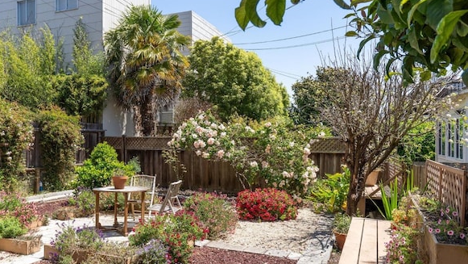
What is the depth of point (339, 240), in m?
4.680
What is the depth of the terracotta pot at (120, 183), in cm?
555.5
